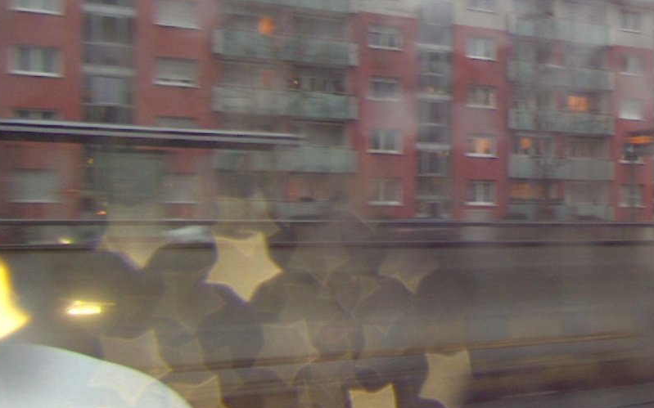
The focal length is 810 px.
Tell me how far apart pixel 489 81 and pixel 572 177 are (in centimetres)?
804

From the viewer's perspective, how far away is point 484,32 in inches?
1756

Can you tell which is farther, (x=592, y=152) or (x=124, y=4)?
(x=592, y=152)

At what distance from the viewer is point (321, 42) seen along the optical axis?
138 feet

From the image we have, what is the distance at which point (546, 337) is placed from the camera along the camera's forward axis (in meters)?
5.84

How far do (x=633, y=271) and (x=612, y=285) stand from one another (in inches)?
10.0

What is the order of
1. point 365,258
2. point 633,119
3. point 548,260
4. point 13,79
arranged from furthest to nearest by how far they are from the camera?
point 633,119, point 13,79, point 365,258, point 548,260

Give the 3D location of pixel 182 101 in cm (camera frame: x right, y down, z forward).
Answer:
(-645, -458, 3997)

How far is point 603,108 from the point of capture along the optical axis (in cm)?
4685

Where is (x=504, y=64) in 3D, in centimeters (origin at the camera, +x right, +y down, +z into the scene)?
(1002, -767, 4479)

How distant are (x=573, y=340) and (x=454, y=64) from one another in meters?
39.1

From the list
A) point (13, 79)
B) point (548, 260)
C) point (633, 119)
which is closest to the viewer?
point (548, 260)

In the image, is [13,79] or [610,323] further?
[13,79]

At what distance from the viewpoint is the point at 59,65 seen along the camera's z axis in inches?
1519

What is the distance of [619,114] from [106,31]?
1122 inches

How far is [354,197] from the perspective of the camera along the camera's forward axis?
42.3 metres

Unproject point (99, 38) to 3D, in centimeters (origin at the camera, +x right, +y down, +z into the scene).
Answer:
(-981, -714, 3917)

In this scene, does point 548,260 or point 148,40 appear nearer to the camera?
point 548,260

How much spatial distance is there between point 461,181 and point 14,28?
21.9 meters

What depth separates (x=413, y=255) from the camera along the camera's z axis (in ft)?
61.4

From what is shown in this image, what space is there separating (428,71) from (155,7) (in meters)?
15.3

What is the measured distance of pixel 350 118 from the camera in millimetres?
42243

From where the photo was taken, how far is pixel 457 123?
43912 mm
